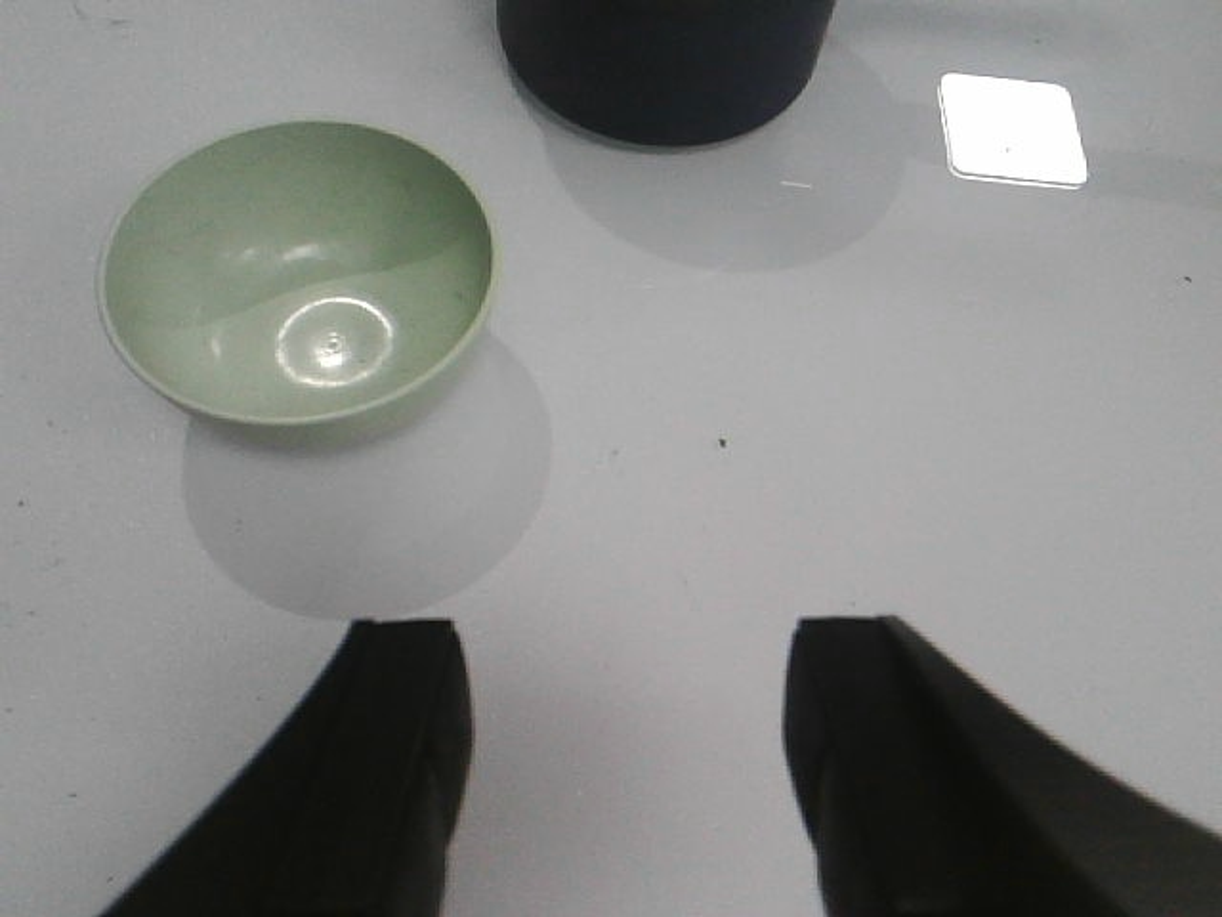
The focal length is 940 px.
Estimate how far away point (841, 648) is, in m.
0.103
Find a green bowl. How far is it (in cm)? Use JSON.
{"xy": [298, 276], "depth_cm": 40.0}
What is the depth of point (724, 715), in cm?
32.0
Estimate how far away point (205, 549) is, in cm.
33.6
